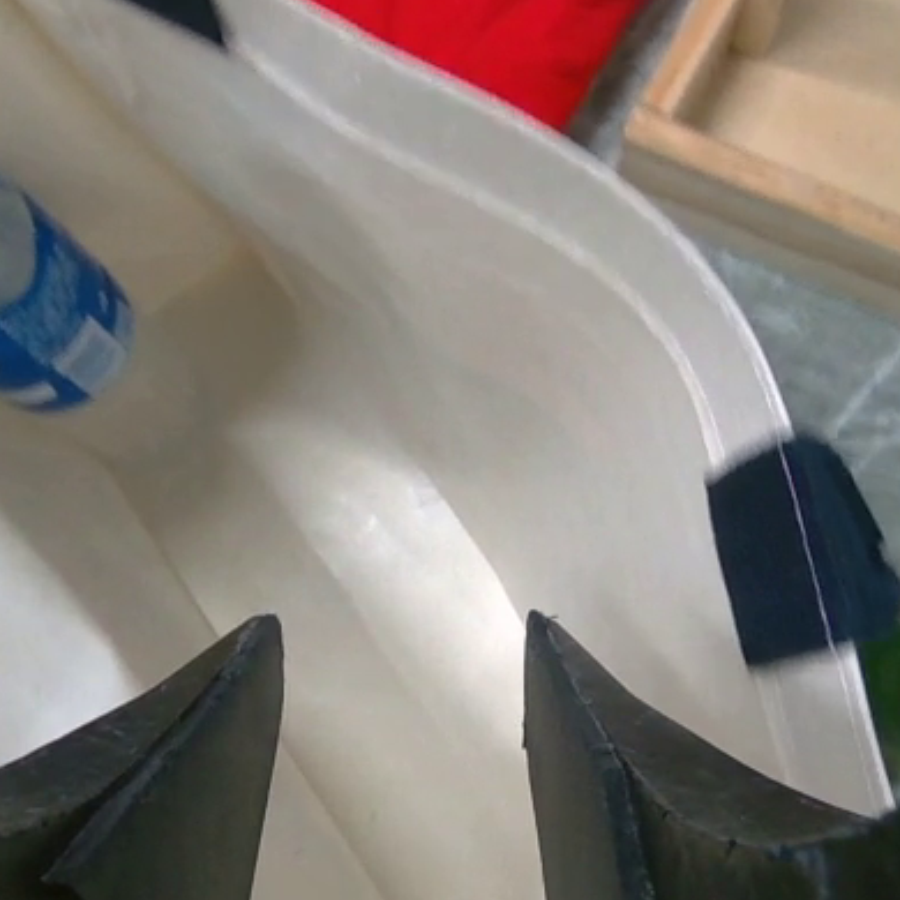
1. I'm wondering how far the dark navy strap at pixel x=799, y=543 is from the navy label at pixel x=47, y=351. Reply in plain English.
Close to 253 millimeters.
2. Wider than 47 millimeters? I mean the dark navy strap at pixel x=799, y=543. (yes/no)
no
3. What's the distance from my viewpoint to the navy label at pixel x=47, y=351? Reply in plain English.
Around 306 millimeters.
